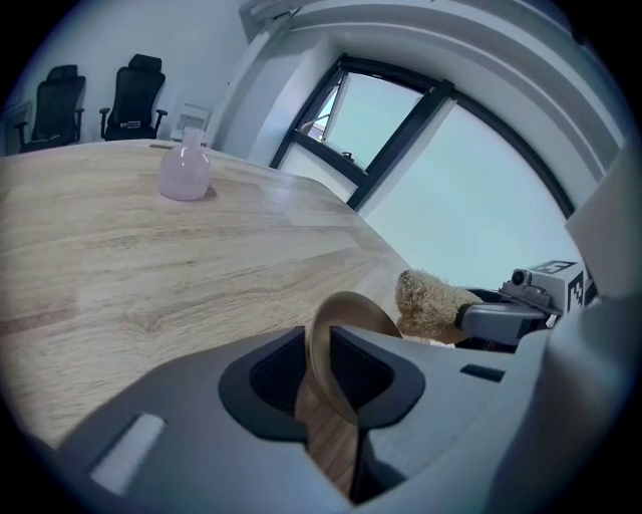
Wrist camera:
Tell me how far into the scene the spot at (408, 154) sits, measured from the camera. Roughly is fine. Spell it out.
thirty-one inches
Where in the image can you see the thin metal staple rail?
can't see any thin metal staple rail
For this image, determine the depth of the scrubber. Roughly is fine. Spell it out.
four inches
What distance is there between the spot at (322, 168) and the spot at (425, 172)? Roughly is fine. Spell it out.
thirty inches
